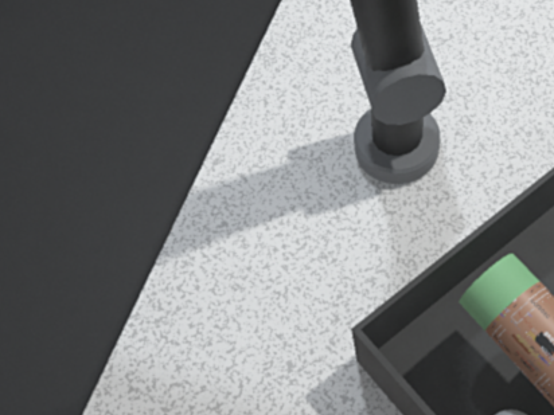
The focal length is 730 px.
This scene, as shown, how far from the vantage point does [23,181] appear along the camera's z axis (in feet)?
6.00

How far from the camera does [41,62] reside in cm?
199.9

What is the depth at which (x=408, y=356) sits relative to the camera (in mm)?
842

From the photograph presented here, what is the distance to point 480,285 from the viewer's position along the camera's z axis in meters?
0.70

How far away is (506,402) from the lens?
0.80 meters

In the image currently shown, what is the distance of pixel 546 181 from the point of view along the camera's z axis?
0.80 metres

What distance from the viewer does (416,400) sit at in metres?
0.70

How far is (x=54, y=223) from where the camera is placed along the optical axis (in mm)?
1761
